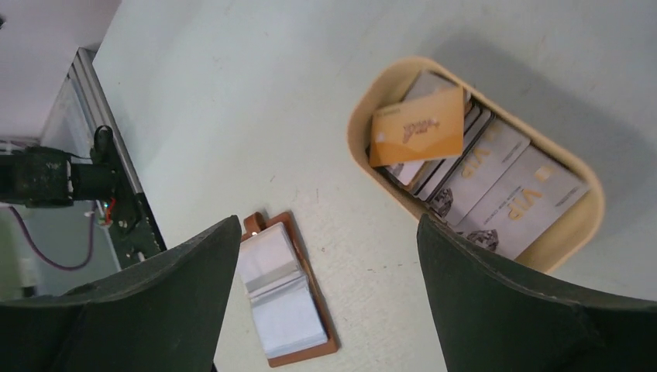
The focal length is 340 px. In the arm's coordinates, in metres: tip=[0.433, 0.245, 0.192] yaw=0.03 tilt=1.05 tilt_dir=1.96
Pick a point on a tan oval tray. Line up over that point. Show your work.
Tan oval tray: at (569, 234)
Spot straight below the gripper: (428, 214)
Error right in the picture ≈ 0.101 m
Error up in the picture ≈ -0.012 m
Picture right, in the arm's axes = (cos(yaw), sin(yaw)) = (cos(0.03), sin(0.03)) = (1.000, 0.030)
Picture up, in the arm's axes = (-sin(yaw), cos(yaw)) = (-0.030, 1.000)
Move = error right × picture right + error up × picture up = 0.101 × (1.000, 0.030) + (-0.012) × (-0.030, 1.000) = (0.101, -0.009) m
New position = tip + move = (0.433, 0.245) + (0.101, -0.009) = (0.534, 0.236) m
Length of the move = √(0.101² + (-0.009)²) = 0.101 m
Lined up before moving (within 0.02 m)? 0.101 ≥ 0.02, so no
